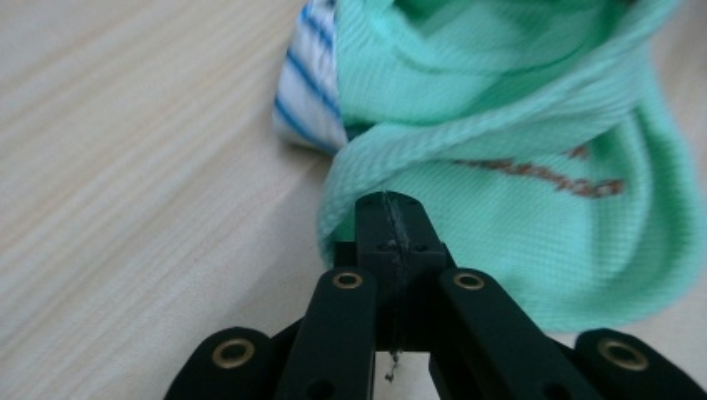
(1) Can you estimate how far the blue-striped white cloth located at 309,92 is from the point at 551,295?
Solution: 9.4 cm
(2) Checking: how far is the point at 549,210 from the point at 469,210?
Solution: 2.8 cm
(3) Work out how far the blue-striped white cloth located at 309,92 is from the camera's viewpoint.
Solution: 10.4 cm
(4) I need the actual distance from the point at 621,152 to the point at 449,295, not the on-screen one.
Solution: 12.0 cm
